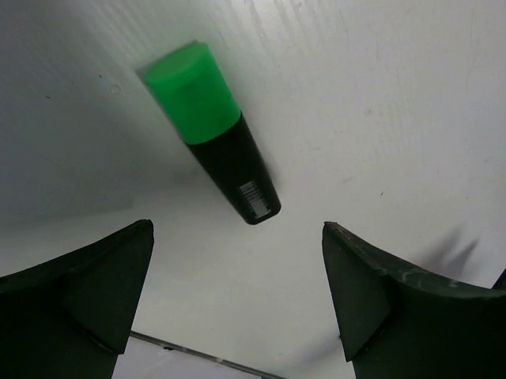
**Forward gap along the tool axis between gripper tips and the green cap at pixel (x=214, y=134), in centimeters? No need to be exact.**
2

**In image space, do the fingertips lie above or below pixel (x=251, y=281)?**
above

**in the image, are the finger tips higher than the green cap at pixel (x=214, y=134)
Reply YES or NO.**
NO

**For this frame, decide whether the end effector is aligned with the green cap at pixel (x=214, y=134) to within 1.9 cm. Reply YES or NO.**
NO

